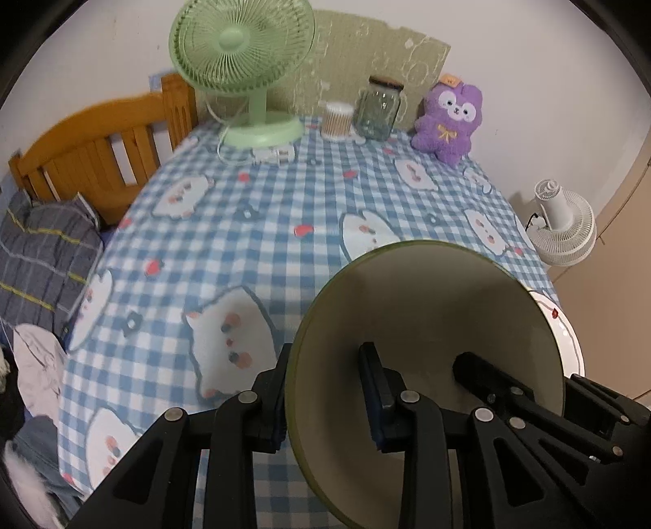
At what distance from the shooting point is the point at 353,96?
0.452 m

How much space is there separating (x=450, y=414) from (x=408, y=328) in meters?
0.062

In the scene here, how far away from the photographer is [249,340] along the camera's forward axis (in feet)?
0.680

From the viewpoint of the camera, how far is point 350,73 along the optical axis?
0.402 m

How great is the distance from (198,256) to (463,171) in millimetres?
545

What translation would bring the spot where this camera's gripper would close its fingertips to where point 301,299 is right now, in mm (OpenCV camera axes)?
(-25, -21, 107)

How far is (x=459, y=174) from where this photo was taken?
17.57 inches

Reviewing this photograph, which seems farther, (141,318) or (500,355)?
(141,318)

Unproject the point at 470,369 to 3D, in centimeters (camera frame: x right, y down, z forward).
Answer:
(7.7, 4.6, 11.5)

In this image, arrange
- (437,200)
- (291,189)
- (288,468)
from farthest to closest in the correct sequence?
(437,200) > (291,189) > (288,468)

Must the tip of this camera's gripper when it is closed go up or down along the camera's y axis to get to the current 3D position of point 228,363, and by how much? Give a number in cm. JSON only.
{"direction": "down", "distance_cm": 3.2}

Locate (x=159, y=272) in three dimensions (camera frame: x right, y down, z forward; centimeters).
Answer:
(-18.3, -1.4, 22.7)

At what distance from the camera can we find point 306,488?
0.147 meters

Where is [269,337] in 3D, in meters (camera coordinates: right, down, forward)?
(-0.052, 0.046, 0.212)

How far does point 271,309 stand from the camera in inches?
8.93

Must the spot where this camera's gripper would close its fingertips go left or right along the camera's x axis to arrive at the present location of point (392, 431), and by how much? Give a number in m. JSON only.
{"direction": "right", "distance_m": 0.021}

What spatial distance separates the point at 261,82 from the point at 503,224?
1.607 ft

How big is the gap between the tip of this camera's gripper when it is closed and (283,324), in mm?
99

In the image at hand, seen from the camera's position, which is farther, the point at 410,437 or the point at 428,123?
the point at 428,123

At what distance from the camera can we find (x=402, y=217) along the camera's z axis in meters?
0.329

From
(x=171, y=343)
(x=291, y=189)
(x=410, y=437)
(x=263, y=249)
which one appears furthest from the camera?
(x=291, y=189)

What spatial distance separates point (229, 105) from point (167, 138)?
19.4cm

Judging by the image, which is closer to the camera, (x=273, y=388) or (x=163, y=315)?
(x=273, y=388)

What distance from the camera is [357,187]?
349 mm

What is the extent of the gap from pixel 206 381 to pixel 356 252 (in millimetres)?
204

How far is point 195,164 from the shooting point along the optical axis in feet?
1.108

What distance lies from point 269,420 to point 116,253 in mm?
304
